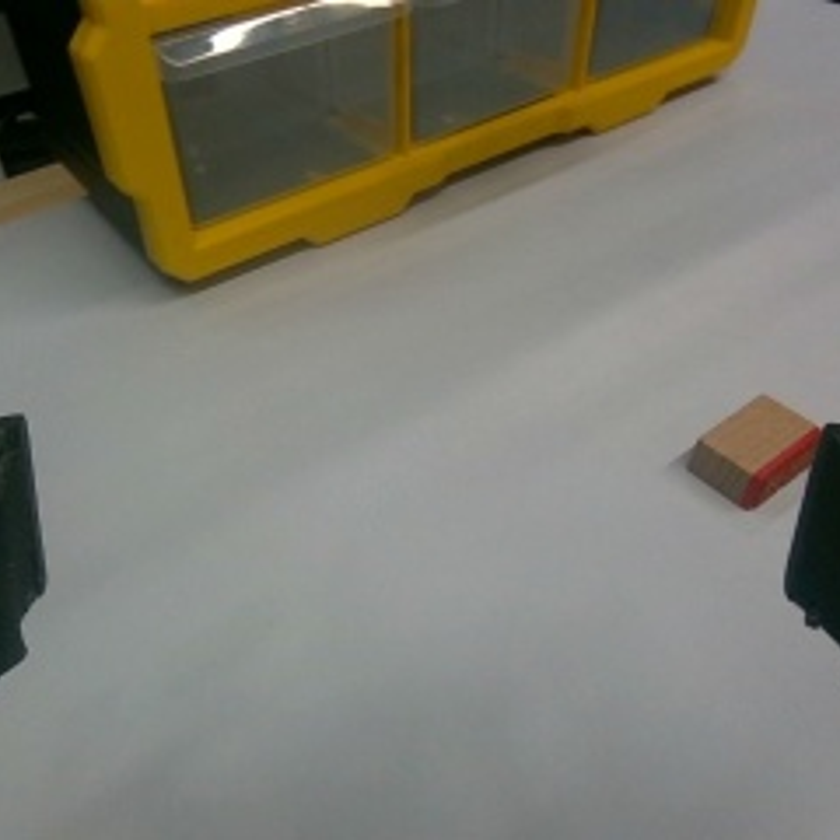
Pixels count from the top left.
### The block at (754, 453) width (centimetres)? A rough figure will do.
3 centimetres

### Measure longest side of the block at (754, 453).
a: 2 centimetres b: 7 centimetres c: 4 centimetres
c

